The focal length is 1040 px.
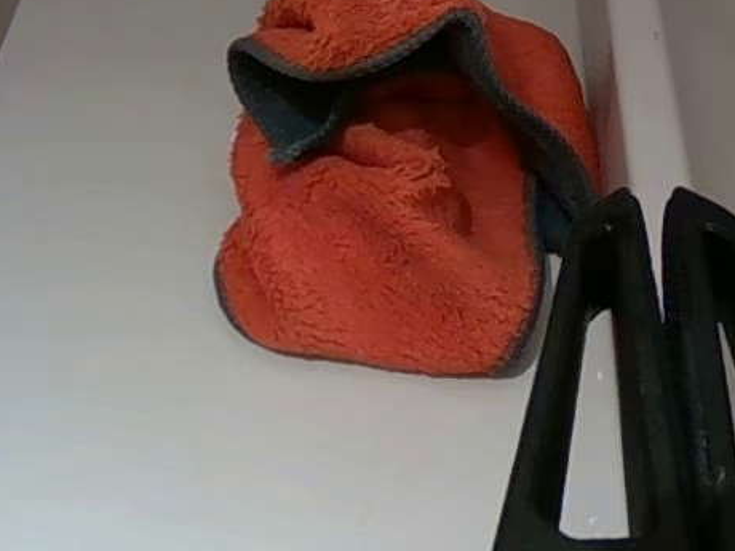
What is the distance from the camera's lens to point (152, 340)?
31.7 centimetres

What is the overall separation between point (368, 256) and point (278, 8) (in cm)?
7.4

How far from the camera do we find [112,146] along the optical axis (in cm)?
37.0

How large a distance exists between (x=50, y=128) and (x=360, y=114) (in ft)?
0.430

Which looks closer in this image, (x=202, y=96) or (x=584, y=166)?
(x=584, y=166)

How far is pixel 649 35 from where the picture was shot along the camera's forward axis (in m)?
0.288

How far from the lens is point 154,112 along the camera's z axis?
0.379 metres

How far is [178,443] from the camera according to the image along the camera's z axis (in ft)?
0.964

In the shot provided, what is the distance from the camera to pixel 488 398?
287 mm

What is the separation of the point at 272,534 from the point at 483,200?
108 millimetres

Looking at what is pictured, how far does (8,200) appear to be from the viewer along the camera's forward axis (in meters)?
0.360

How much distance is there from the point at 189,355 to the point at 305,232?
5.1cm

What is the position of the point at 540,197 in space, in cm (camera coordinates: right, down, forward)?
(5.1, -2.3, 30.4)

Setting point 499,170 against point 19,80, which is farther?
point 19,80

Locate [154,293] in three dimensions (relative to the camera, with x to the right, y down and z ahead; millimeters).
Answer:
(-62, 5, 328)

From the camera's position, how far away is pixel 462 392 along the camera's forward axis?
0.289 m

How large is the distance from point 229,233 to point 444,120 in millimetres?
71

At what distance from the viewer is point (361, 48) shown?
282 mm

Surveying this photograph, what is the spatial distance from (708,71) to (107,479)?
9.45 inches

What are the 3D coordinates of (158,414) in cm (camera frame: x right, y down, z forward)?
(-5.6, 3.8, 30.1)
